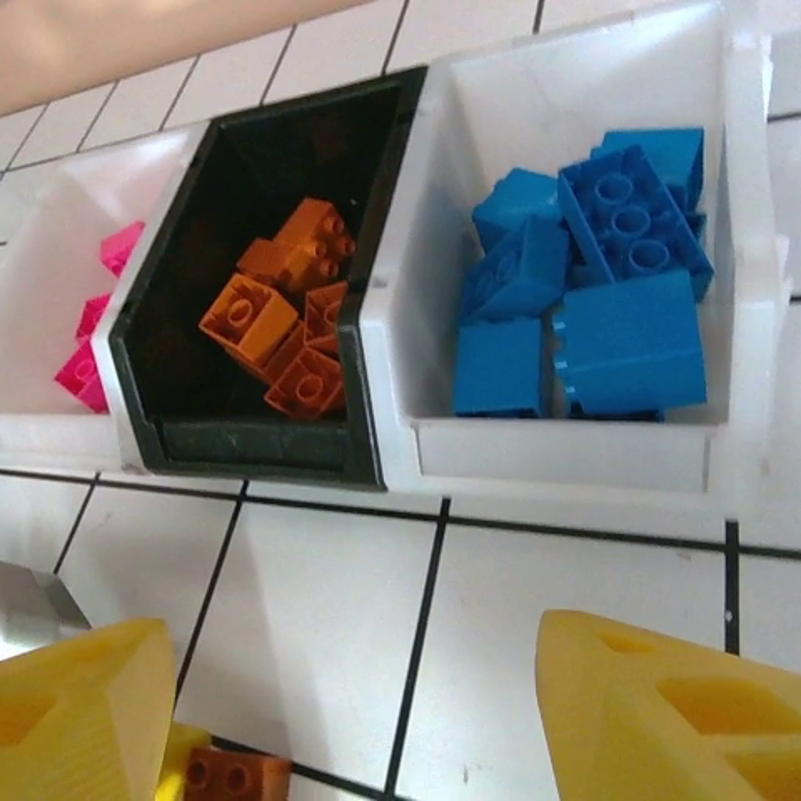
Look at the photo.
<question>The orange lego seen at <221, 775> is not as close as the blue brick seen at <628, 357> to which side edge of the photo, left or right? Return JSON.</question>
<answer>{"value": "right"}</answer>
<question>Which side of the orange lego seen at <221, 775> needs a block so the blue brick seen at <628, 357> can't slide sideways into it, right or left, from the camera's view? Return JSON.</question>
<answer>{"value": "right"}</answer>
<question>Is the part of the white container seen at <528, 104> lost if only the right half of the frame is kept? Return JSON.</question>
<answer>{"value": "no"}</answer>
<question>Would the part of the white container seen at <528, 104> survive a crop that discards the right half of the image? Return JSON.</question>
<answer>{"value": "no"}</answer>
